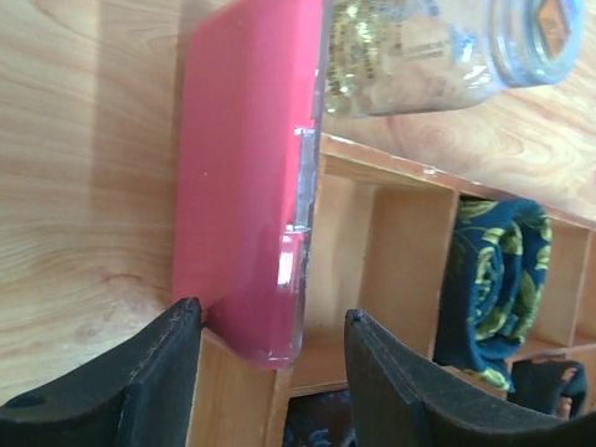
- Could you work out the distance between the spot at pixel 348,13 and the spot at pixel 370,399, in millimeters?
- 155 millimeters
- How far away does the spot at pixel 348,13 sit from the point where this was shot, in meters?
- 0.201 meters
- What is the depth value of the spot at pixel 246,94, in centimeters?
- 13.4 centimeters
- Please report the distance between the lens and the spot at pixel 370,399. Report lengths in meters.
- 0.107 meters
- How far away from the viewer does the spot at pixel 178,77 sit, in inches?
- 7.0 inches
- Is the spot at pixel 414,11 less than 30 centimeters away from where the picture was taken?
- yes
